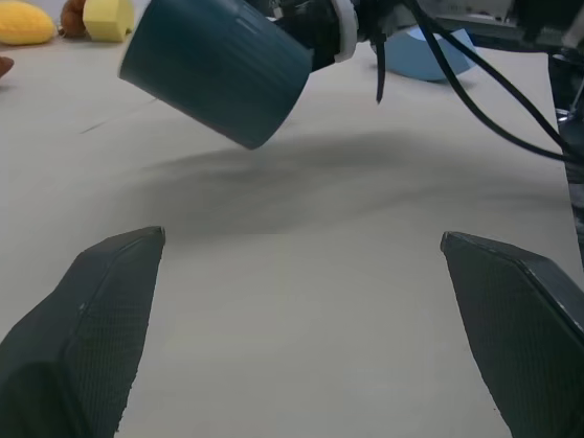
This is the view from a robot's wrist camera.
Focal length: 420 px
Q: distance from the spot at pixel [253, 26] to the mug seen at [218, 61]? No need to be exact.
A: 3 cm.
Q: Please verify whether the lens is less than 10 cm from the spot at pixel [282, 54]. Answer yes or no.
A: No.
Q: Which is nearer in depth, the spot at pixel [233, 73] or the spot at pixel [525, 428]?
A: The spot at pixel [525, 428].
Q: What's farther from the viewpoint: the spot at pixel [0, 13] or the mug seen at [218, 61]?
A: The spot at pixel [0, 13].
